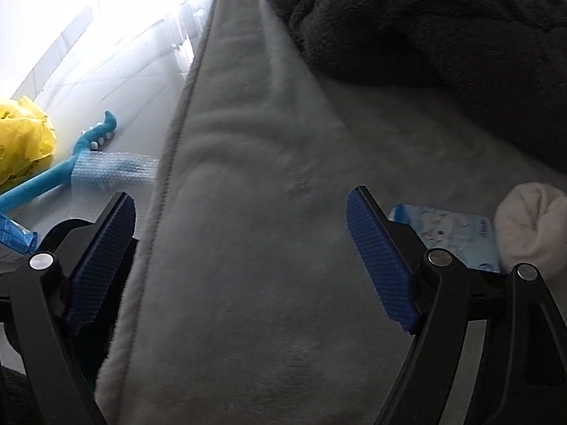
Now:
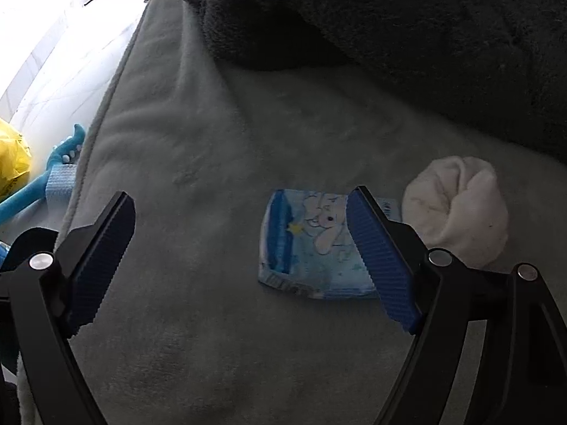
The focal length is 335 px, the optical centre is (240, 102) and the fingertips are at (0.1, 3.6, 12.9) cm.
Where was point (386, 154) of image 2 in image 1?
[473, 176]
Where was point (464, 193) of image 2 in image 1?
[547, 215]
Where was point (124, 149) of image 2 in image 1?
[222, 152]
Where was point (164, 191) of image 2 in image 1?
[277, 199]
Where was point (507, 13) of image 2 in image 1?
out of view
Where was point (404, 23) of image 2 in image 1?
[502, 60]
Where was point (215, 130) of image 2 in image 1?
[323, 141]
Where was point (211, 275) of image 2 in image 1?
[338, 286]
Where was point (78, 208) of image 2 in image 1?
[165, 212]
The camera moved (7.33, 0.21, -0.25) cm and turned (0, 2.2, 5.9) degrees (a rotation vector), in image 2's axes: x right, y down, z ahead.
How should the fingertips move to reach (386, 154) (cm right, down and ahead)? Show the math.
In image 1: (473, 176)
Lens distortion: too large to triangulate
Estimated depth: about 21.3 cm
Right of the camera: about 10.0 cm
Down from the camera: about 3.6 cm
Offset = (right, down, depth) - fingertips = (10.0, 3.6, 21.3) - (0.1, 3.6, 12.9) = (9.9, 0.0, 8.4) cm
If I closed now, would that point be between the fingertips? no
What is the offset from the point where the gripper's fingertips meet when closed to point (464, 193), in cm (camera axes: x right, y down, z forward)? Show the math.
In image 1: (547, 215)
Lens distortion: too large to triangulate
Estimated depth: about 13.6 cm
Right of the camera: about 11.3 cm
Down from the camera: about 4.6 cm
Offset = (right, down, depth) - fingertips = (11.3, 4.6, 13.6) - (0.1, 3.6, 12.9) = (11.2, 1.0, 0.7) cm
If I closed now, would that point be between the fingertips? no
